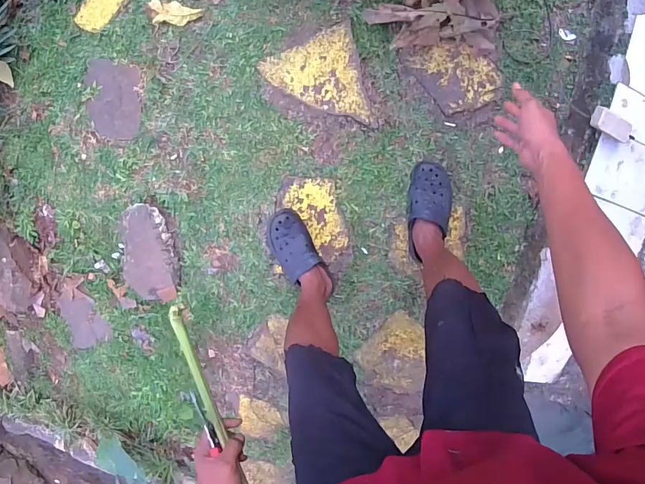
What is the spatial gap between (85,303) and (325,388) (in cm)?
130.1

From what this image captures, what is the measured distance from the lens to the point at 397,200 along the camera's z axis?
1.203m

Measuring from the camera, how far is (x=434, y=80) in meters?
1.074

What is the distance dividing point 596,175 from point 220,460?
1069mm

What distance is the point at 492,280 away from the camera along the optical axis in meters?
1.254

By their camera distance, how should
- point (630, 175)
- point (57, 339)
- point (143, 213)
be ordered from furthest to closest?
point (57, 339) → point (143, 213) → point (630, 175)

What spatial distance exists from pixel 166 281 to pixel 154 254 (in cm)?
10.1

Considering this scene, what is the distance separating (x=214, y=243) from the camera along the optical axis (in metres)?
1.299

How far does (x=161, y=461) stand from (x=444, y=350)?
1578 mm

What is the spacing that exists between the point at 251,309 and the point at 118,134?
69.1cm

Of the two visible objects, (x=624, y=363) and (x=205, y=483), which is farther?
(x=205, y=483)

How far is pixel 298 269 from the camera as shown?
115.6 cm

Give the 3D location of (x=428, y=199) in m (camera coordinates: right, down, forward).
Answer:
(0.275, -0.111, 1.127)

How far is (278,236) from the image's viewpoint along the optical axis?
118.0cm

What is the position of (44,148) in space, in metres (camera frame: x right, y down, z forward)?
(-0.945, -0.319, 1.254)

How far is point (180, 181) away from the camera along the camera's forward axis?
1268 millimetres

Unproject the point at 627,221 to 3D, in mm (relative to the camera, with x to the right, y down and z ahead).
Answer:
(850, -66, 1023)

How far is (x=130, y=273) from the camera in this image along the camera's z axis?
1421 mm

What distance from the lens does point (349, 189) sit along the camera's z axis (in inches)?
47.41

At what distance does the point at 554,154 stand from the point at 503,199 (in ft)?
2.442

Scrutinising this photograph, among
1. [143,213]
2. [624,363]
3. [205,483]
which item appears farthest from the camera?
[143,213]

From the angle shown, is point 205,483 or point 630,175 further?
point 630,175
